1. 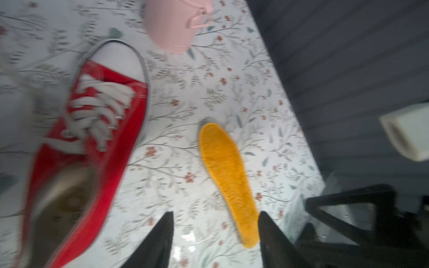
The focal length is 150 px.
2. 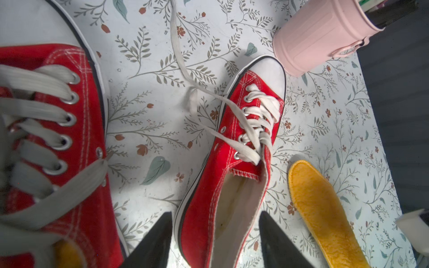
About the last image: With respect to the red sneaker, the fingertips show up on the right side of the frame.
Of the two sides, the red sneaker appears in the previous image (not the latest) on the left.
